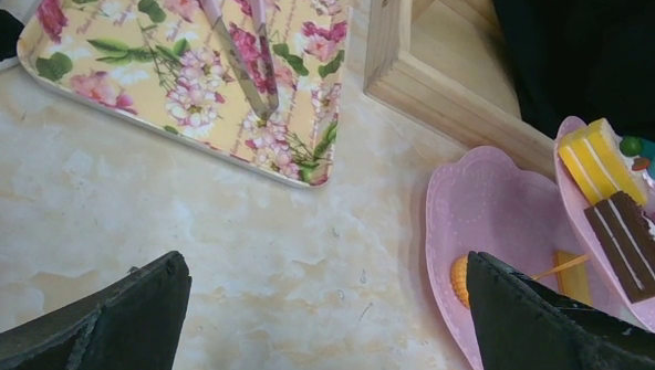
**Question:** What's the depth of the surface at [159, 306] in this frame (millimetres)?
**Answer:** 123

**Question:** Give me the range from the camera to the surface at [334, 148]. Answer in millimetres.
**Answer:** 370

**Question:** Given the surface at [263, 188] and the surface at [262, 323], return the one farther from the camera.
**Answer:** surface at [263, 188]

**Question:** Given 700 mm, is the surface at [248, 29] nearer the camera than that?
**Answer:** yep

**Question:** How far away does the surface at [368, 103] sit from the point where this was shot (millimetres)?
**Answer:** 443

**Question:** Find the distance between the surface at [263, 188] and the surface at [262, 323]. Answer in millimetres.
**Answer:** 95

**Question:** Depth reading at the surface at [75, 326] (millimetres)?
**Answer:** 87

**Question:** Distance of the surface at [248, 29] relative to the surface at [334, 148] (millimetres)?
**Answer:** 126

